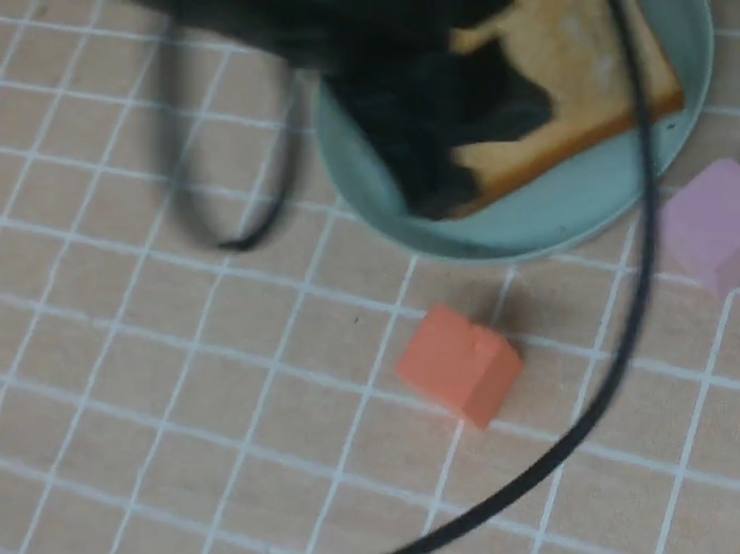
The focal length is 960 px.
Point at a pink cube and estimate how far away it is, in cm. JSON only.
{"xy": [721, 215], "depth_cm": 37.7}
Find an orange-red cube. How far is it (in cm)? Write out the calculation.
Location: (462, 362)
Edge pixels: (413, 337), (507, 392)
Size in the image = √((507 − 413)² + (392 − 337)²) = 109 px
Real size ≈ 4.6 cm
Depth = focal length × real size / size in the image = 960 × 4.6 / 109 = 40.5 cm
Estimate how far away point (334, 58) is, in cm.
29.7
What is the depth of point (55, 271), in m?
0.517
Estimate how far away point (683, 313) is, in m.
0.408
